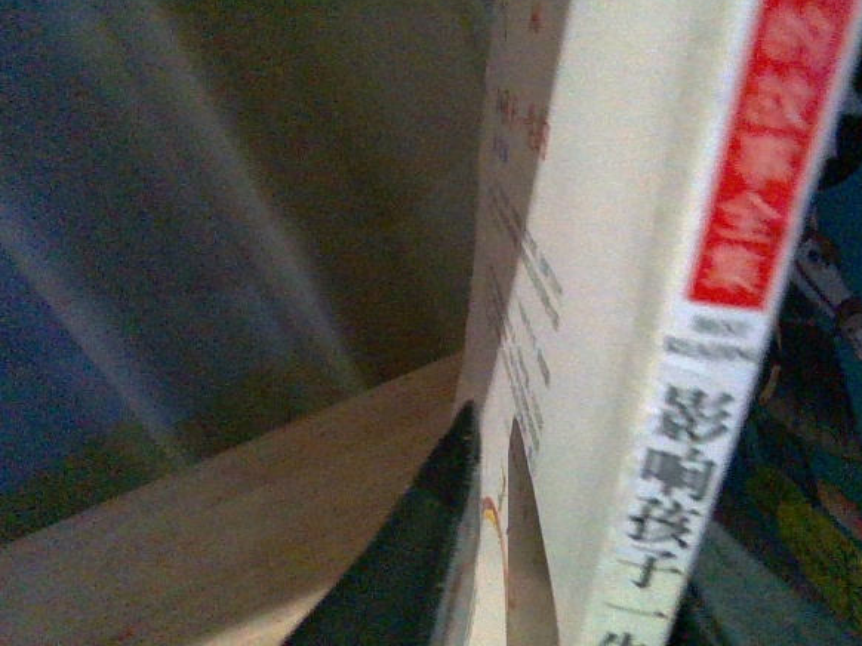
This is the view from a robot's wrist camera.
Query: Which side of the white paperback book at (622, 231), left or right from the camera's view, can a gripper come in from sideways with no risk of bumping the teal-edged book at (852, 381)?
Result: left
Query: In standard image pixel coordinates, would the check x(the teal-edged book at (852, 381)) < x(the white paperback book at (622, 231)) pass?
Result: no
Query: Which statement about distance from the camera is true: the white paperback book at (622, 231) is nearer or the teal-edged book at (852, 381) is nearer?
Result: the white paperback book is nearer
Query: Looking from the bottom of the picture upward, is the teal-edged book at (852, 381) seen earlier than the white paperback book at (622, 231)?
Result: yes
